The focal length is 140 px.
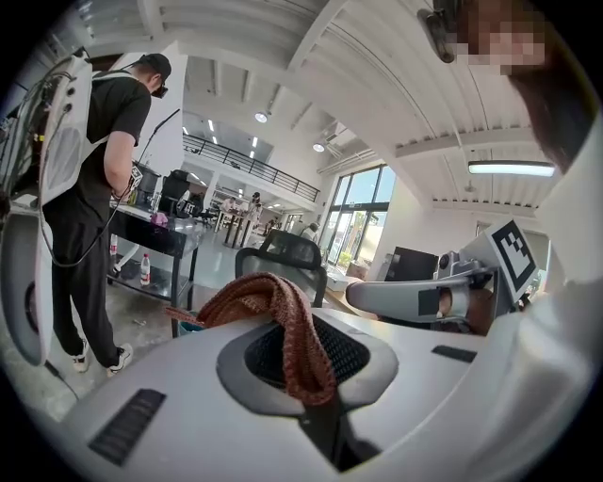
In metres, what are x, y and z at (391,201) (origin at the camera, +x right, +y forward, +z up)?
(2.697, 3.768, 1.158)

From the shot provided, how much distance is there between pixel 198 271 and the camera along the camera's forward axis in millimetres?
1420

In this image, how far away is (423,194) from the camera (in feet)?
7.783

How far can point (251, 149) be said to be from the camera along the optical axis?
5663mm

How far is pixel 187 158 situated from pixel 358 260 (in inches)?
301.20

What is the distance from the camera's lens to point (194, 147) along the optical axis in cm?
451.8

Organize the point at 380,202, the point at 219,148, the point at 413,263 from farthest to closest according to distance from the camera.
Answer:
1. the point at 219,148
2. the point at 380,202
3. the point at 413,263

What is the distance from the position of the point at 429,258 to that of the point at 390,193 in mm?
4211

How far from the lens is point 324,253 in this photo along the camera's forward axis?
5762 mm

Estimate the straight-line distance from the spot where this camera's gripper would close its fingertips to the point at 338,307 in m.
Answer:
0.821

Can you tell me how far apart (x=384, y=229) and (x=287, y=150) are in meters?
5.308

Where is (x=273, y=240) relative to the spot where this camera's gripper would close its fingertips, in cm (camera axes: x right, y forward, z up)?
(-14.6, 59.2, 5.3)

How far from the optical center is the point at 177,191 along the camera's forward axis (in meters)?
1.689

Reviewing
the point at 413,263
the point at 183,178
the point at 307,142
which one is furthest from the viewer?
the point at 307,142

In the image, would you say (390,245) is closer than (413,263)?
No

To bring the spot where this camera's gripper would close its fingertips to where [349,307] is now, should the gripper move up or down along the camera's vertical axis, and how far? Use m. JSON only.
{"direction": "down", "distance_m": 0.334}

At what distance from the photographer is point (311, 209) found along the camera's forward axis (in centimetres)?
721.6

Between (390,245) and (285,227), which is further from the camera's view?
(285,227)

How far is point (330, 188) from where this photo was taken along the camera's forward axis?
260.06 inches

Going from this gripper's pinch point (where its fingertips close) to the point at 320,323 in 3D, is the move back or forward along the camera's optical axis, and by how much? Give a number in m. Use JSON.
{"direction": "back", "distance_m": 0.024}

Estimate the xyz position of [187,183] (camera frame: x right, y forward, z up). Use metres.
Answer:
(-1.784, 1.782, 0.900)

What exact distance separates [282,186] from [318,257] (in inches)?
248.36

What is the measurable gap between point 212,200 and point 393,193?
687.4cm

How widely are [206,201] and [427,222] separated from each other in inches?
293.64

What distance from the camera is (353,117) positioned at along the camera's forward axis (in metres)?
1.393

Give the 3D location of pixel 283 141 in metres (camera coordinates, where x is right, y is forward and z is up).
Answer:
(-0.813, 5.594, 4.437)

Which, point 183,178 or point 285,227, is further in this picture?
point 285,227
